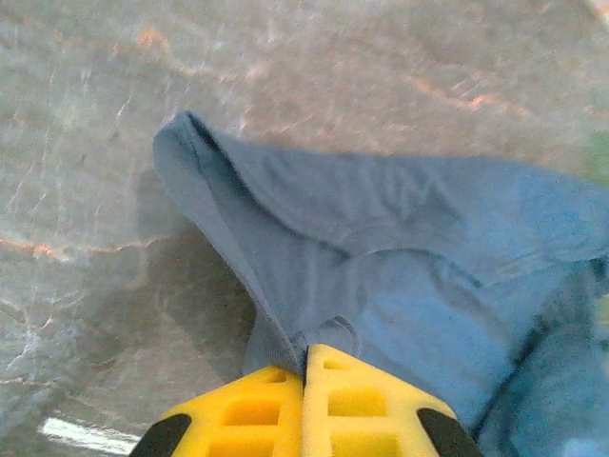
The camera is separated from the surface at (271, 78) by 11.1 inches.
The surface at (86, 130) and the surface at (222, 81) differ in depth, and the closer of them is the surface at (86, 130).
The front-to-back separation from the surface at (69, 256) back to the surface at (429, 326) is 4.2 inches.
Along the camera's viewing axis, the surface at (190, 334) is 9.5 inches out.
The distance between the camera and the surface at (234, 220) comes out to 10.0 inches.
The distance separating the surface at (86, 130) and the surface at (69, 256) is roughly 3.0 inches.
